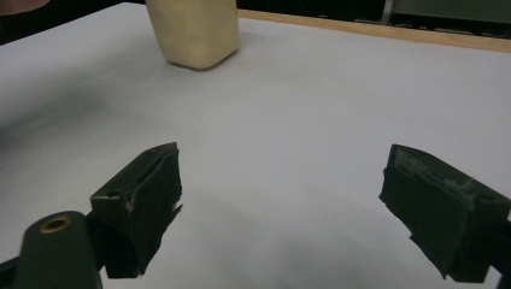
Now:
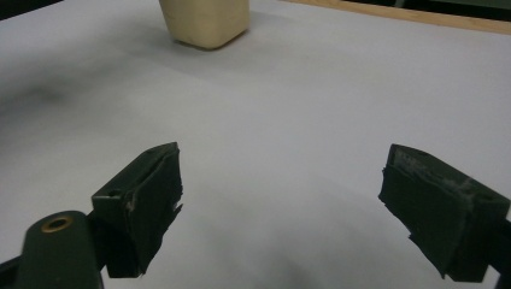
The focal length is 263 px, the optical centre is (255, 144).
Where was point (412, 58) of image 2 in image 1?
[397, 71]
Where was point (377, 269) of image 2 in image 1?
[379, 277]
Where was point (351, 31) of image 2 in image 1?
[337, 49]
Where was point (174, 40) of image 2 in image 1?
[167, 61]
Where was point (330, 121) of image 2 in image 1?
[323, 133]
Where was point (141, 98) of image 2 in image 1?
[135, 118]
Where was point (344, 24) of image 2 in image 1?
[330, 42]
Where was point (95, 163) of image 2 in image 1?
[90, 184]
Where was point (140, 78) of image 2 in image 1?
[133, 99]
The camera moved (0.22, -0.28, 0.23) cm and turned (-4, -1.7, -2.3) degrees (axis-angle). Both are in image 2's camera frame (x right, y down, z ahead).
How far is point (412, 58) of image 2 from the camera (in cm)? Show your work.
In image 1: (397, 71)
Lens distortion: small
With the camera's turn undone = (397, 71) rotated by (4, 1.7, 2.3) degrees = (414, 56)
Shift in x = 414 - 412 = 2 px, too small to triangulate
Depth ≈ 26.5 cm
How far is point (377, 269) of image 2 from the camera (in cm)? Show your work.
In image 1: (379, 277)
Lens distortion: small
With the camera's turn undone = (379, 277) rotated by (4, 1.7, 2.3) degrees = (379, 261)
Shift in y = 261 - 269 = -8 px, too small to triangulate
Depth ≈ 13.1 cm
